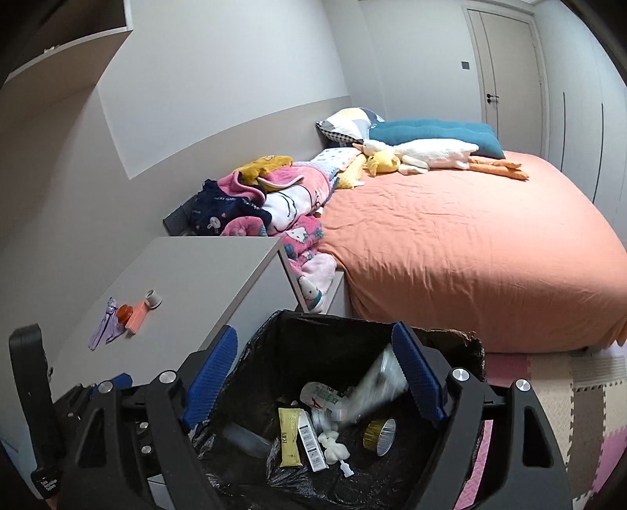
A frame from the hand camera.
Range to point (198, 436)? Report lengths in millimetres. Around 267 millimetres.
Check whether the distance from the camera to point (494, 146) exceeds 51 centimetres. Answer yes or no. yes
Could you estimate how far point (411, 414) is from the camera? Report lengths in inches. The camera is 15.4 inches from point (411, 414).
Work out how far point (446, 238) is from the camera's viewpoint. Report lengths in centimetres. It's roughly 79.0 centimetres from the lens.
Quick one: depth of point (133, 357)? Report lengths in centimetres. Estimated at 29.6 centimetres.
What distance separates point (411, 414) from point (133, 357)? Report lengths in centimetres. Around 53.3 centimetres, point to point.
